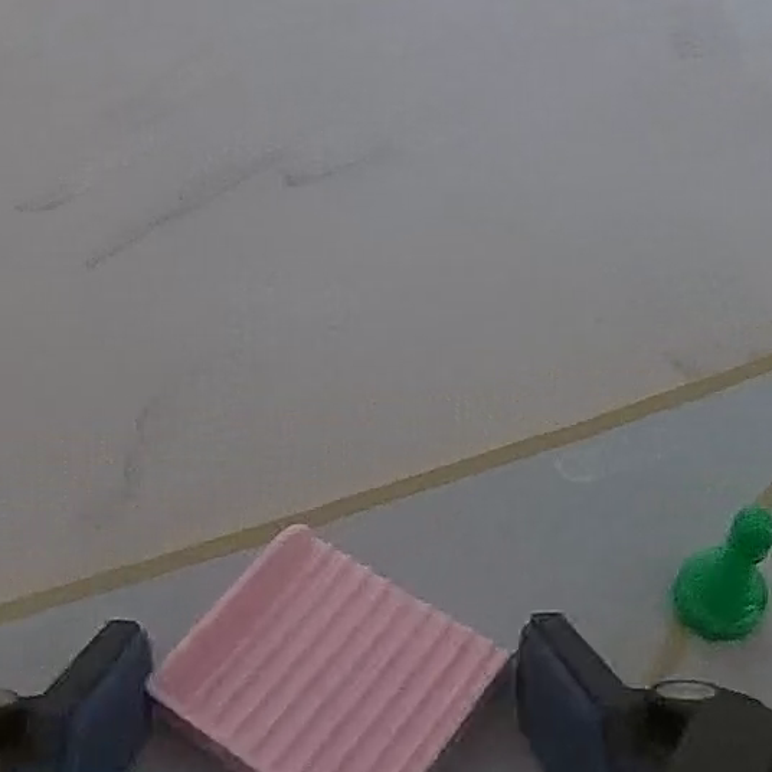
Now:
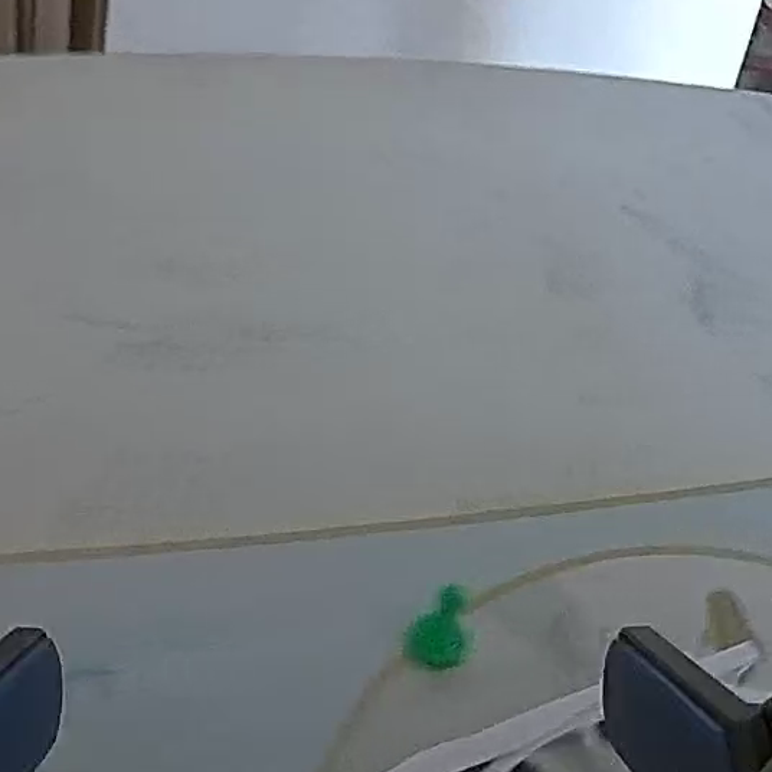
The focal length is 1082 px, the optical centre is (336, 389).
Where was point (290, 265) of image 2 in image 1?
[323, 78]
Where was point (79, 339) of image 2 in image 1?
[46, 238]
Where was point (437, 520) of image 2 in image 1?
[654, 400]
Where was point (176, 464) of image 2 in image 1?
[237, 395]
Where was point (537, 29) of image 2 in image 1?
out of view
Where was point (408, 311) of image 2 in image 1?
[506, 109]
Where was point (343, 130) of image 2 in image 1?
out of view
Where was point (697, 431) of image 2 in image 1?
out of view
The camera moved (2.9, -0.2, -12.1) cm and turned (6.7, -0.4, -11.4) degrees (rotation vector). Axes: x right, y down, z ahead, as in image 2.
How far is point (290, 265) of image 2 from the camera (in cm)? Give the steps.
Match in image 1: (323, 78)
Lens distortion: too large to triangulate
Estimated depth: about 40.4 cm
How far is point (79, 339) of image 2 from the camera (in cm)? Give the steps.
Match in image 1: (46, 238)
Lens distortion: too large to triangulate
Estimated depth: about 36.0 cm
